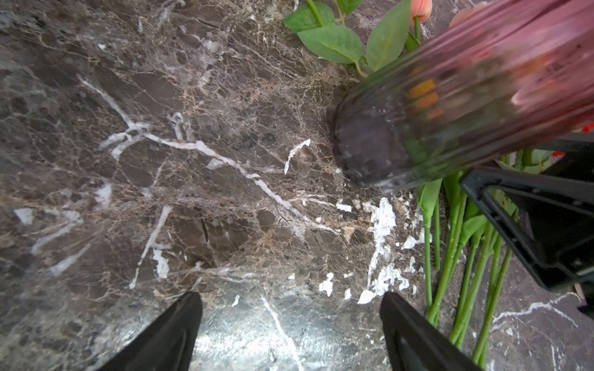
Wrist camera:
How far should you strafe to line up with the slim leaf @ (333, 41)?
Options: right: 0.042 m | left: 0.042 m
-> right: 0.042 m
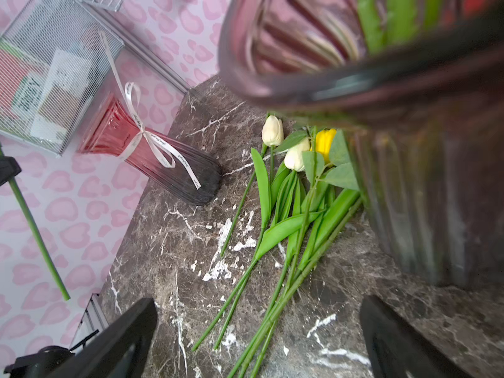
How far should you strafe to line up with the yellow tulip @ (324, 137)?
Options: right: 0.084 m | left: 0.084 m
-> right: 0.084 m
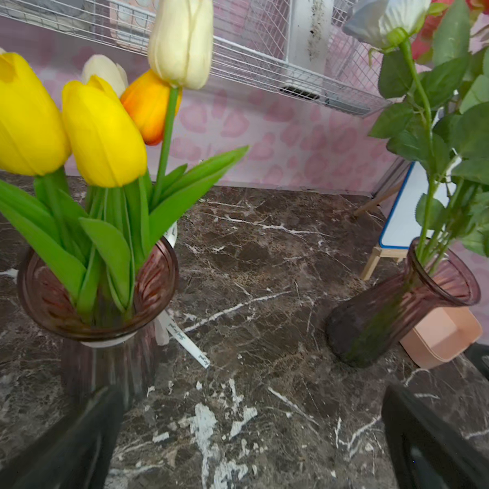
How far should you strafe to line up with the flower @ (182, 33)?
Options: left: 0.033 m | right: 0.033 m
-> left: 0.033 m
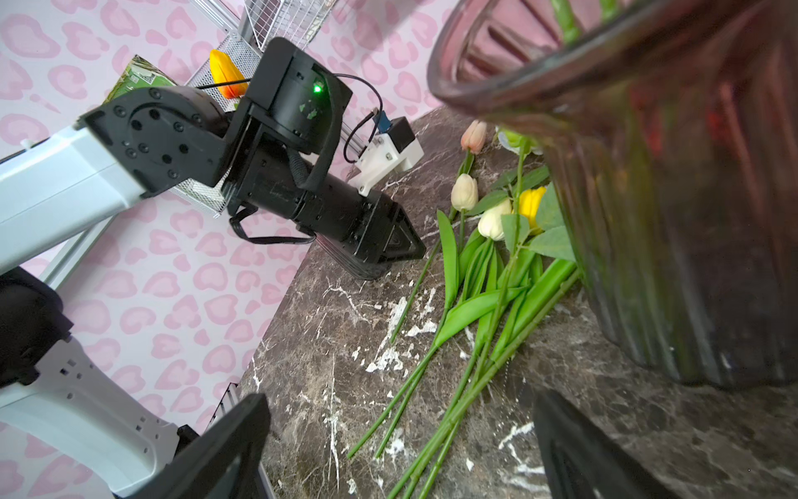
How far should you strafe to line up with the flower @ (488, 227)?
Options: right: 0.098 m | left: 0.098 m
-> right: 0.098 m
